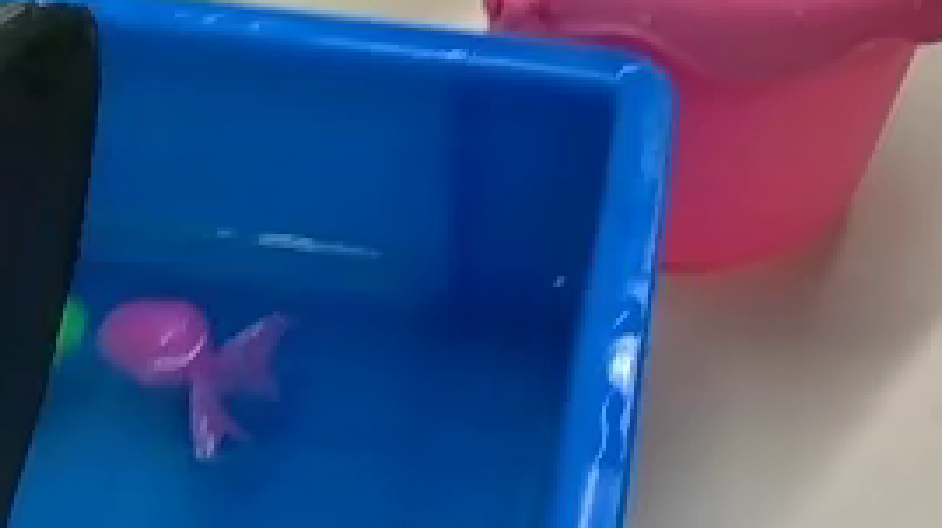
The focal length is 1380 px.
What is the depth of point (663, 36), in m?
0.26
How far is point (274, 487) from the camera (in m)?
0.26
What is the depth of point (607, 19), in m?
0.26
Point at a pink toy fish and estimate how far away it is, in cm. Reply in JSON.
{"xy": [152, 340], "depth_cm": 27.9}
